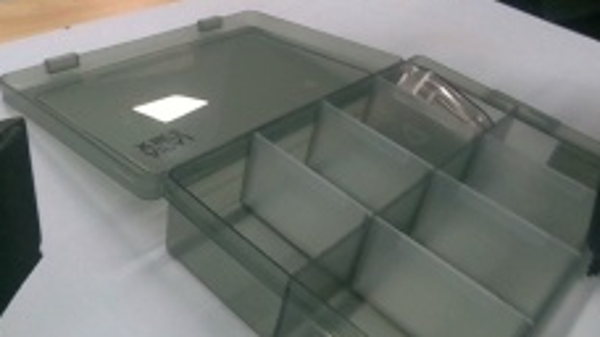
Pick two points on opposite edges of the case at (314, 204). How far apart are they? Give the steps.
Physical size ≈ 29.6 cm
Edges: (37, 66), (564, 330)
Apparent size = √((564 - 37)² + (330 - 66)²) = 589 px
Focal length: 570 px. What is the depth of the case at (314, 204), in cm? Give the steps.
Depth = focal length · physical size / apparent size = 570 · 29.6 / 589 = 28.6 cm
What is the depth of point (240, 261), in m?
0.197
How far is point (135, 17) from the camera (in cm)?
42.3
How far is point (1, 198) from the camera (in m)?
0.081
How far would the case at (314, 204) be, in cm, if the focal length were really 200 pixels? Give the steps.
Depth = focal length · physical size / apparent size = 200 · 29.6 / 589 = 10.1 cm
